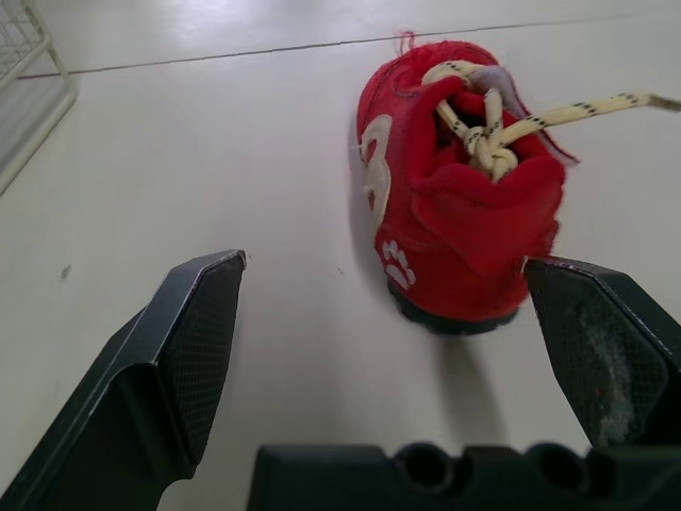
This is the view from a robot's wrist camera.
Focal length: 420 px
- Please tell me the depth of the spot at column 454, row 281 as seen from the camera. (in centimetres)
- That's 10.9 centimetres.
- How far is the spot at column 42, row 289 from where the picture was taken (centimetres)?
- It's about 14.1 centimetres away.
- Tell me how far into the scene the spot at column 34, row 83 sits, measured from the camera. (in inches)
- Somewhere near 9.2 inches.
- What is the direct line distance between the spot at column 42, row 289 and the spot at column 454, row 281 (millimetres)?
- It comes to 137 millimetres.
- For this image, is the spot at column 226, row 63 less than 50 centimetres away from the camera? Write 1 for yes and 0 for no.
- 1
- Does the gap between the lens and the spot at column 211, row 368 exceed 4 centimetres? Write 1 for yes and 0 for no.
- 1
